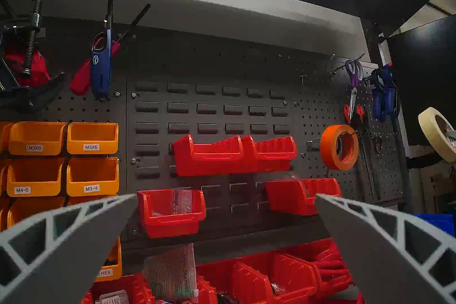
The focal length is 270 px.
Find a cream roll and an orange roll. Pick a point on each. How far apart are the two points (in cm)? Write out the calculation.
Cream roll: pixel (430, 135), depth ≈ 47.9 cm
Orange roll: pixel (336, 148), depth ≈ 67.4 cm
Offset in the image plane ≈ 11.5 cm
Depth offset = 67.4 - 47.9 = 19.5 cm
Total distance = sqrt(offset in the image plane^2 + depth offset^2) = sqrt(11.5^2 + 19.5^2) = 22.6 cm
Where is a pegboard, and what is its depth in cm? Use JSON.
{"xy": [306, 124], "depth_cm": 80.9}
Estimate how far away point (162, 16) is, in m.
0.831
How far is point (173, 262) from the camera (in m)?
0.497
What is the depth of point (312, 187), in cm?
65.7
